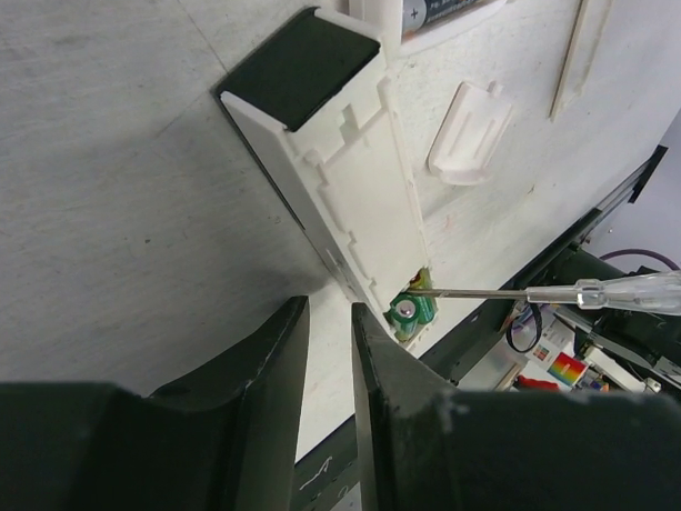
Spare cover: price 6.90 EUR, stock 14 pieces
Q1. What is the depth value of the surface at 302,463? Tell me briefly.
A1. That's 25.0 centimeters.

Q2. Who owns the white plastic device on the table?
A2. Can't tell from the photo.

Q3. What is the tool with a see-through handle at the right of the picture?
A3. A screwdriver.

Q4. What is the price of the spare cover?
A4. The spare cover costs 6.90 EUR.

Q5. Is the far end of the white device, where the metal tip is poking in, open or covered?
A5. Open.

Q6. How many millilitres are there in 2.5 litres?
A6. 2500 millilitres.

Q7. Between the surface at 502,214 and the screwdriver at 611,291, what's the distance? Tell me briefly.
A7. Straight line: 13.5 centimeters.

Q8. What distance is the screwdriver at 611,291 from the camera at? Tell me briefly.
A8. I'd say 13.3 centimeters.

